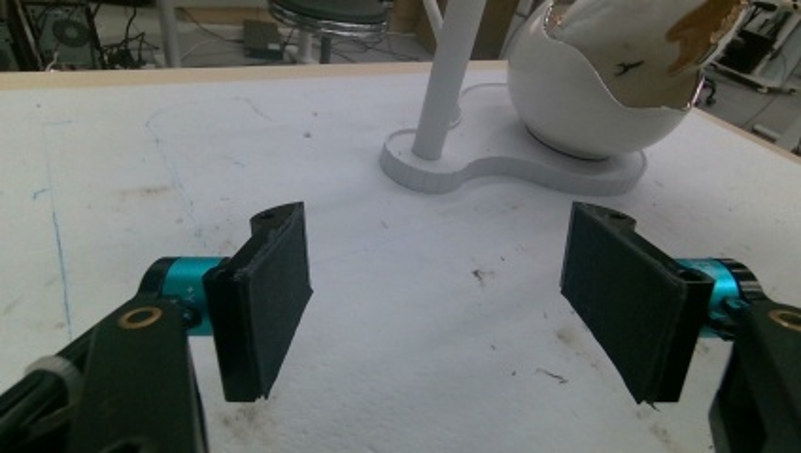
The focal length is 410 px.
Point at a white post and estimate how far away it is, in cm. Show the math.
Position in the image: (437, 100)
Opposite edges: (430, 73), (461, 81)
Size in pixels = √((461 - 430)² + (81 - 73)²) = 32 px
Actual size ≈ 1.9 cm
Distance from the camera = focal length · actual size / size in pixels = 410 · 1.9 / 32 = 24.3 cm
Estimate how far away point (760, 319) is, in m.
0.07
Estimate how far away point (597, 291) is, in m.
0.10
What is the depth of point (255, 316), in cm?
7.5
